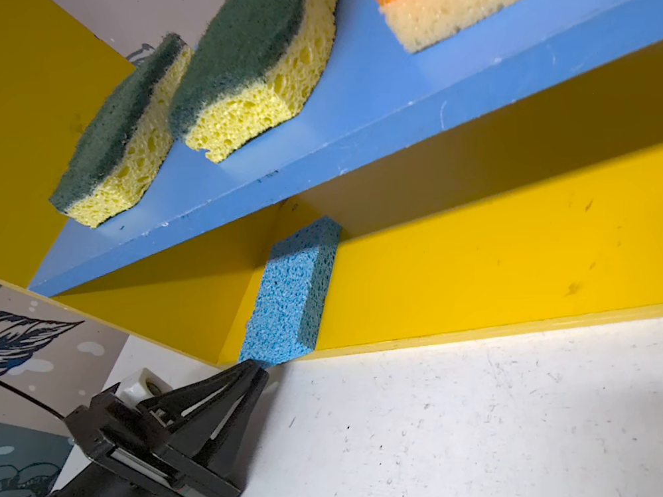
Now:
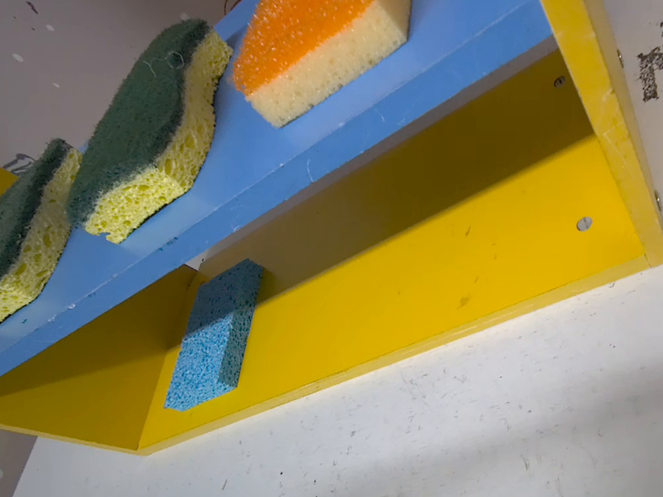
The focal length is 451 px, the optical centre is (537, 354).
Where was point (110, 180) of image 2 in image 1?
[215, 90]
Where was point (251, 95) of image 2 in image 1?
[387, 5]
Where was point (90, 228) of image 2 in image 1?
[190, 142]
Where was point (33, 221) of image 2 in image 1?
[140, 121]
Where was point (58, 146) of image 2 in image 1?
[173, 42]
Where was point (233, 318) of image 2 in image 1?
[321, 251]
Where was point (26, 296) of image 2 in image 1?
[126, 201]
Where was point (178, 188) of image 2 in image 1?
[285, 111]
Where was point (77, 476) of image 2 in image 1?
[162, 372]
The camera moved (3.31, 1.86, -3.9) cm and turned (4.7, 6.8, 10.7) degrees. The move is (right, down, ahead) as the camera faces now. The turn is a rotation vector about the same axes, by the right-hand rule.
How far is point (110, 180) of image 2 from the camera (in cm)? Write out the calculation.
In image 1: (215, 90)
Lens distortion: small, but non-square pixels can throw off triangulation
Estimated depth: about 20.3 cm
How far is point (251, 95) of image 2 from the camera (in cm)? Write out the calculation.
In image 1: (387, 5)
Lens distortion: small, but non-square pixels can throw off triangulation
Estimated depth: about 17.3 cm
